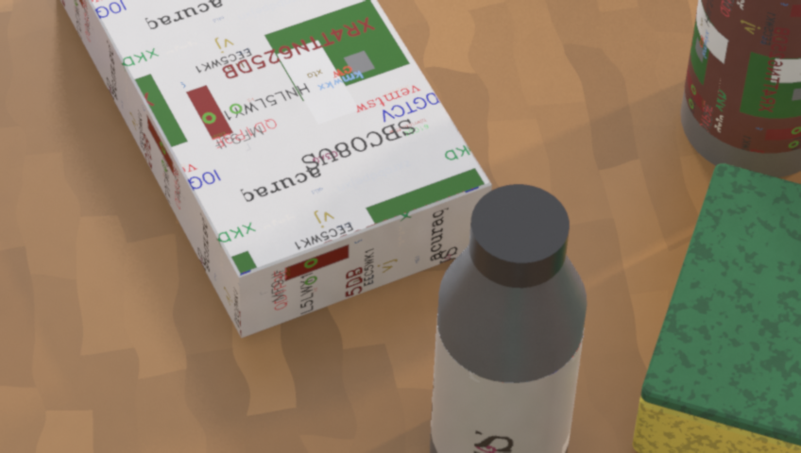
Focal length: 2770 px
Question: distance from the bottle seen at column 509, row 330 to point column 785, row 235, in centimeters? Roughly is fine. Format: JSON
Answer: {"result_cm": 15}

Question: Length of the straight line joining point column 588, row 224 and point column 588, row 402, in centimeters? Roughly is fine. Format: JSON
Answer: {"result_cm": 8}

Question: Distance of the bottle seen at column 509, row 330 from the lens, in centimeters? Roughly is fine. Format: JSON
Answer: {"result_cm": 85}

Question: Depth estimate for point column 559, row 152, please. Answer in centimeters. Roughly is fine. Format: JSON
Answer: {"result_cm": 102}

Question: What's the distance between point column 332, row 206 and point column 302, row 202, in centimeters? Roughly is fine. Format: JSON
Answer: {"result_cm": 1}

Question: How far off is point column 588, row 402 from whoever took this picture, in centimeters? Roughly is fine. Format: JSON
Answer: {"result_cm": 95}

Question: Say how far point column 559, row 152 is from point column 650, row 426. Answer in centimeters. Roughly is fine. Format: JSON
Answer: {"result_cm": 14}

